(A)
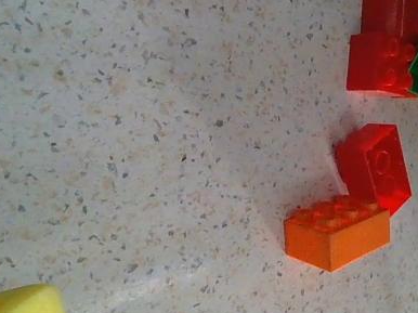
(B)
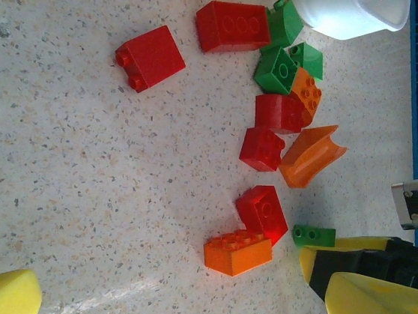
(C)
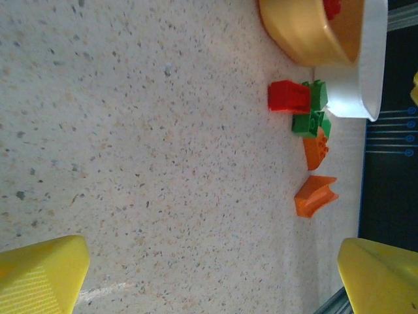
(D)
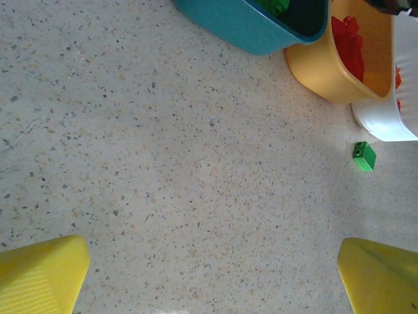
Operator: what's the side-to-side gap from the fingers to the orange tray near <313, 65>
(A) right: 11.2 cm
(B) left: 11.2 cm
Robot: A
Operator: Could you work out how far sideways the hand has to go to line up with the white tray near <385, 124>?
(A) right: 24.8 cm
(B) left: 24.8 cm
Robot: A
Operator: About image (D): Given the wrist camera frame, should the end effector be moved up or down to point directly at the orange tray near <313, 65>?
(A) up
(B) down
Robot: A
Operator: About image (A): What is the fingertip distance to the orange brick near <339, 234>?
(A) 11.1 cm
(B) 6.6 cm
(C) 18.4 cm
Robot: A
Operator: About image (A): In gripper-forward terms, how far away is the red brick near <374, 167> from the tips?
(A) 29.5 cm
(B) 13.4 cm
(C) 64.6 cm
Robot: B
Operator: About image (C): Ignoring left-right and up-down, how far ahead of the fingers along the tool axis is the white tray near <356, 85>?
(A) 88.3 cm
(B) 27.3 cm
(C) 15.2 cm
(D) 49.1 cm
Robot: B
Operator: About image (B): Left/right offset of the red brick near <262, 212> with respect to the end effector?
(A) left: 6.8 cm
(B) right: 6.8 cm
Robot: B
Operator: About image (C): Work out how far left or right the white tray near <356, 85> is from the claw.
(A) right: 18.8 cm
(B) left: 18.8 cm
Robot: A
